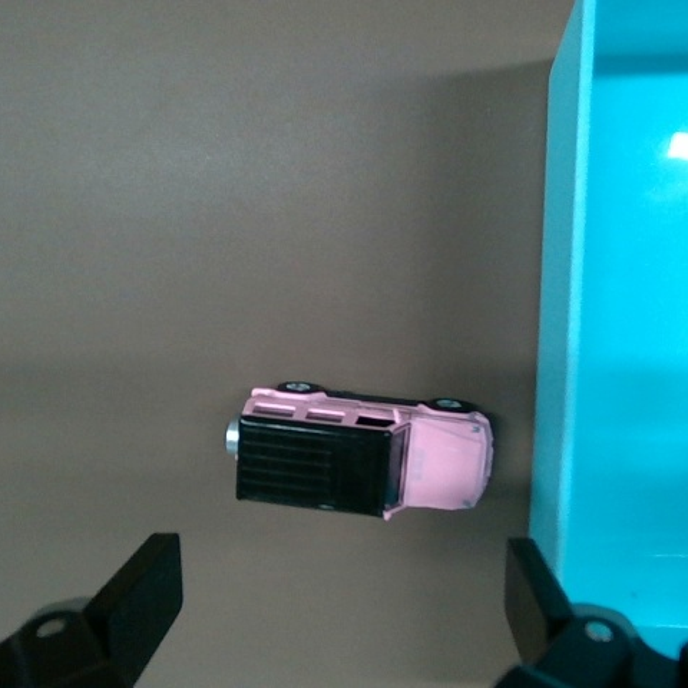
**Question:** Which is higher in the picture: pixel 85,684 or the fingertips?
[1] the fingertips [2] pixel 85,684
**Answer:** [1]

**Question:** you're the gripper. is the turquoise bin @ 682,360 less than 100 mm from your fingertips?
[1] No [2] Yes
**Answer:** [1]

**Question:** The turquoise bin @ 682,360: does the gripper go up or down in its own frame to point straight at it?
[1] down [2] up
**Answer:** [2]

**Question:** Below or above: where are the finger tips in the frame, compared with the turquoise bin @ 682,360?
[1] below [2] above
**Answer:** [1]

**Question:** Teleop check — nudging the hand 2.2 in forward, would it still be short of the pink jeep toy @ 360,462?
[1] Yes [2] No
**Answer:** [1]

